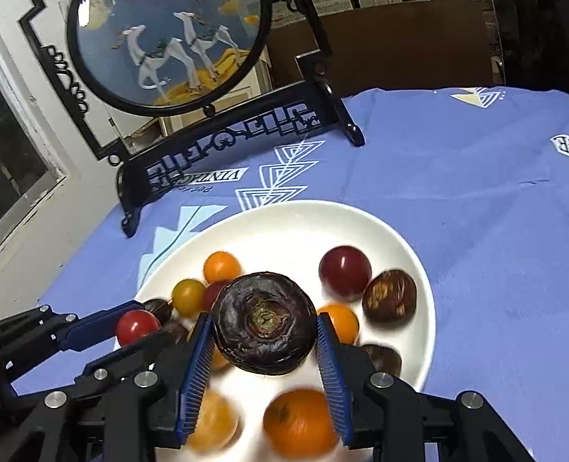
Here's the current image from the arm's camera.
Prompt: Between point 328,368 and point 364,387, how far is it? Answer in m. Reply in plain English.
Response: Between point 364,387 and point 328,368, the distance is 0.020 m.

Prompt: Which one is closer up, point 256,320 or point 353,227? Reply in plain English.
Response: When point 256,320 and point 353,227 are compared by distance to the camera, the closer is point 256,320.

Prompt: Is point 95,325 located more distant from the camera compared to point 320,74?
Response: No.

Prompt: From where the camera stands, is point 364,387 or point 270,177 closer? Reply in plain English.
Response: In the depth comparison of point 364,387 and point 270,177, the closer one is point 364,387.

Prompt: What is the distance between the camera and point 328,368? Answer in m. Reply in plain English.
Response: Relative to the camera, point 328,368 sits at a depth of 0.095 m.

Prompt: Measure the straight-line distance from point 353,227 to point 270,177. Answer in m. Reply in plain English.
Response: As the crow flies, point 353,227 to point 270,177 is 0.205 m.

Prompt: distance point 256,320 and point 320,74
Answer in m. Reply in plain English.
Response: Taking depth into account, point 256,320 and point 320,74 are 0.422 m apart.

